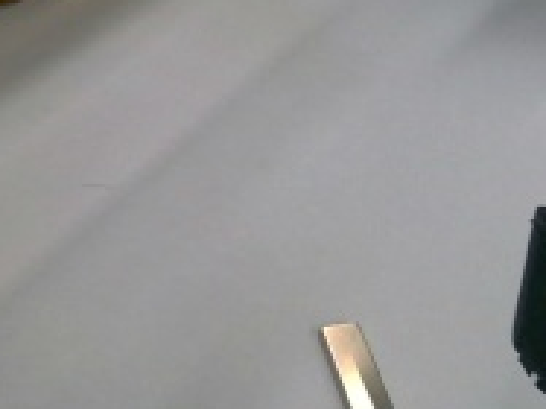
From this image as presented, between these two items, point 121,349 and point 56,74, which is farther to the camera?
point 56,74

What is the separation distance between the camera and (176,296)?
20.4 cm

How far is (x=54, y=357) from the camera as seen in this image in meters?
0.18

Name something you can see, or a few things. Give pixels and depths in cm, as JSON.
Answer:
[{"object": "strip", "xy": [360, 384], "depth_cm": 19.6}]

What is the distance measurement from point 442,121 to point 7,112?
177 mm

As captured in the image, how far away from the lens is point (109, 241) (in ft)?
0.70

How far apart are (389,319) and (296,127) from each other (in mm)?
87

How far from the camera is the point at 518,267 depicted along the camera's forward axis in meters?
0.24

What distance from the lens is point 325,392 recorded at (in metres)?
0.19

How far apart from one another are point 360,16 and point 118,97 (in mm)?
129

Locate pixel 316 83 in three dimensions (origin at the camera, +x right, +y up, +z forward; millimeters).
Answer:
(17, 52, 281)

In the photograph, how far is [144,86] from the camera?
264 millimetres

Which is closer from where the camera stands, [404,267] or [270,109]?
[404,267]

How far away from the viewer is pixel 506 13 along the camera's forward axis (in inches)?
13.08

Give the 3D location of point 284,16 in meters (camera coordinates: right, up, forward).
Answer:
(0.005, 0.090, 0.308)

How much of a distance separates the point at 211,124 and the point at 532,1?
186 millimetres

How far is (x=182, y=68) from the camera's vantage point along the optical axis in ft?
0.90

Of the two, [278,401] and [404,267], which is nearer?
[278,401]
